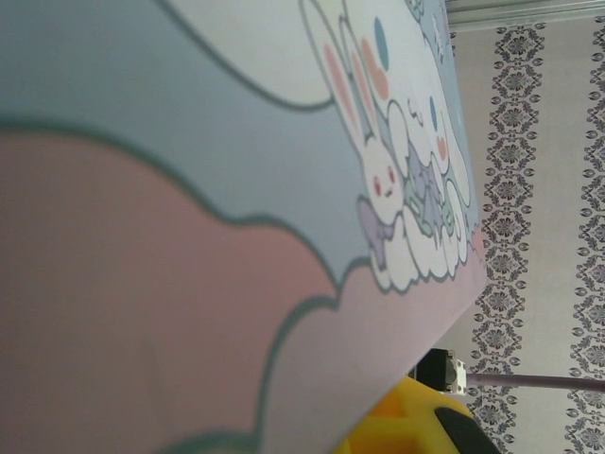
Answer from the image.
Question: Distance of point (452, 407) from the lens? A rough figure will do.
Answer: 0.06 m

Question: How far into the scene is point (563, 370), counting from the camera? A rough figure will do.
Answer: 0.55 m

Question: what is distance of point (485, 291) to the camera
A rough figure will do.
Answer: 0.60 m

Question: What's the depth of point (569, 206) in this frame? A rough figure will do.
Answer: 0.56 m

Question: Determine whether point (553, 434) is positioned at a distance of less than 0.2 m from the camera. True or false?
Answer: false

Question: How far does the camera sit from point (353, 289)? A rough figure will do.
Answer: 0.06 m

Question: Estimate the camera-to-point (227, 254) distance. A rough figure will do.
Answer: 0.05 m

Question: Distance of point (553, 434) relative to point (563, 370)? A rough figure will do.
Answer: 0.10 m

